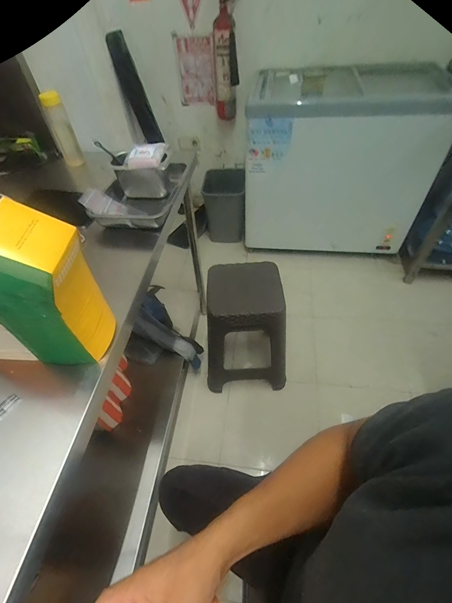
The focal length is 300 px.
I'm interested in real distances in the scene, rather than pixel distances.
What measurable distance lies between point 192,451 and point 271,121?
135.5 cm

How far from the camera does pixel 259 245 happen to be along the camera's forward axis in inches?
72.27

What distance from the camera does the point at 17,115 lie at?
108.5 centimetres

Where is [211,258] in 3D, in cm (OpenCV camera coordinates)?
(-9.5, -26.2, 192.2)

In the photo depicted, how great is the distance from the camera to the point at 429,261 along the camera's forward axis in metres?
1.713

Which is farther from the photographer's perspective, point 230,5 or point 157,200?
point 230,5

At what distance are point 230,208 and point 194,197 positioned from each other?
1.963ft

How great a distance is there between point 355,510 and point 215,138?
6.461 feet

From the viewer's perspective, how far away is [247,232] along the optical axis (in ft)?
5.876

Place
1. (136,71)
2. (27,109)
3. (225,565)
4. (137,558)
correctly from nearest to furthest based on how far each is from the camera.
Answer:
1. (225,565)
2. (137,558)
3. (27,109)
4. (136,71)

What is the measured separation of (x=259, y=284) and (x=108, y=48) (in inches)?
54.65

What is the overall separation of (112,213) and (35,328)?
0.412 metres

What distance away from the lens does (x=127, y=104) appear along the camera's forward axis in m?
1.726

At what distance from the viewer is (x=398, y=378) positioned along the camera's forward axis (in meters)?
1.482

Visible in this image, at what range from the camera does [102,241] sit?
0.805 metres

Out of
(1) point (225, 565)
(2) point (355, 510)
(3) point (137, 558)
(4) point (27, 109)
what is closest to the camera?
(2) point (355, 510)

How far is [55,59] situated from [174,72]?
21.57 inches

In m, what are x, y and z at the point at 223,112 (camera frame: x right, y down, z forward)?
(-0.015, -0.943, 1.622)

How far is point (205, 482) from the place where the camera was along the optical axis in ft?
1.955

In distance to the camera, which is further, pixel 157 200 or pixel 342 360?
pixel 342 360

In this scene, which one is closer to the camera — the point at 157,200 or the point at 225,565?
the point at 225,565

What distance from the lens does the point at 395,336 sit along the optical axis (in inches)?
57.67

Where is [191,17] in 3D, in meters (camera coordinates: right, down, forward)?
(-0.151, -1.224, 1.442)
